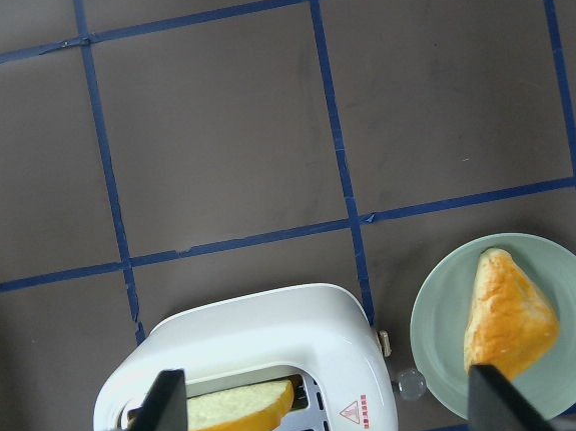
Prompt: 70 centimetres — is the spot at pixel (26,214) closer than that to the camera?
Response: yes

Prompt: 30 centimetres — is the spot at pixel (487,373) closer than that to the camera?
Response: yes

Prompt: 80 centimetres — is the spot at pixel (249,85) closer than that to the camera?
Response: yes

